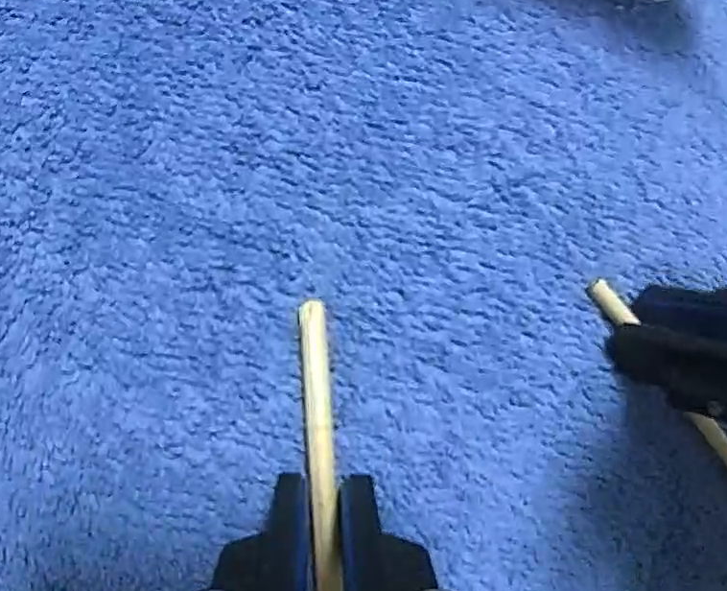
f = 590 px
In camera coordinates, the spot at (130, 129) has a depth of 0.134 m.
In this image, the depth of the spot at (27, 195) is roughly 0.121 m.
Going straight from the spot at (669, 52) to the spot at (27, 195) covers 0.238 m.
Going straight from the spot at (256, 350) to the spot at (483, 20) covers 0.132 m.
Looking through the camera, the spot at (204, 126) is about 0.139 m away.
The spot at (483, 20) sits 0.178 m from the camera.
